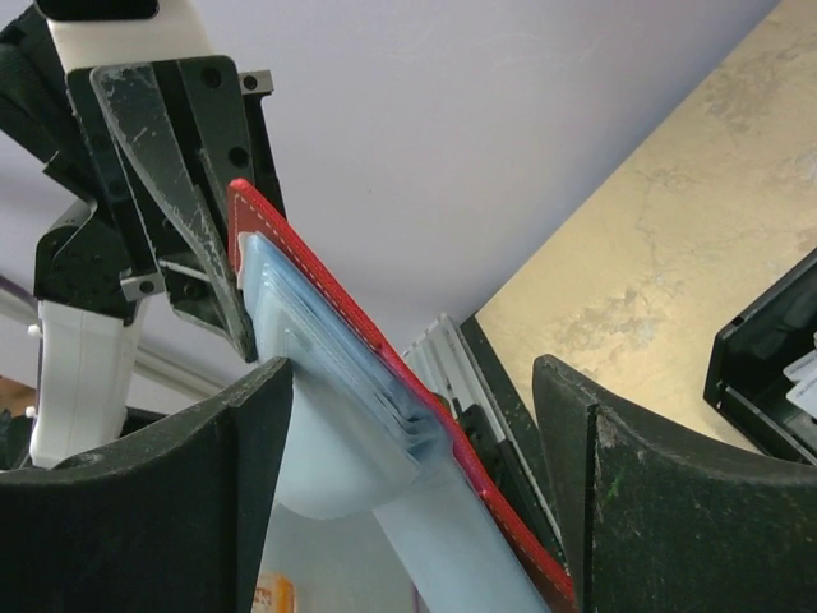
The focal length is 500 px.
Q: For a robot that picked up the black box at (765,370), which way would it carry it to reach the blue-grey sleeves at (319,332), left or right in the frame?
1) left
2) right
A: 1
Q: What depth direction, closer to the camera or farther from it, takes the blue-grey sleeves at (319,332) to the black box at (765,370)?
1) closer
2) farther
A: 2
